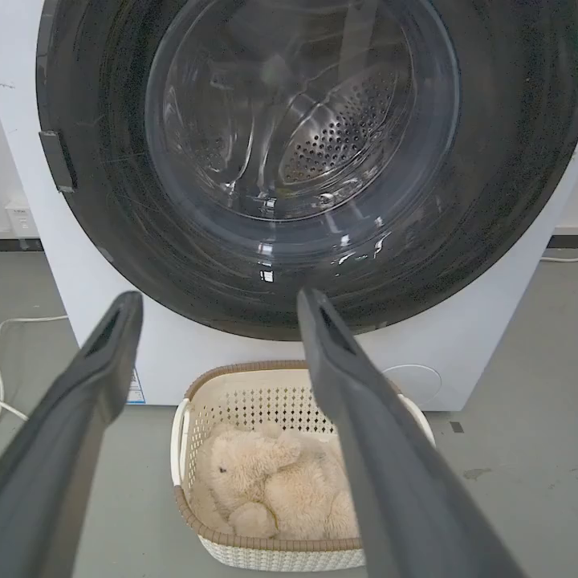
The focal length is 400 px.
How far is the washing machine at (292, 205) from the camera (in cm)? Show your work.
Physical span ≈ 59.7 cm
Edges: (30, 205), (563, 205)
Span in pixels = 563 - 30 = 533 px
Depth = focal length * physical span / span in pixels = 400 * 59.7 / 533 = 44.8 cm
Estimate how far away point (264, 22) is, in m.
0.364
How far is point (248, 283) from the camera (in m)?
0.472
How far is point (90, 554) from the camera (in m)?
0.525
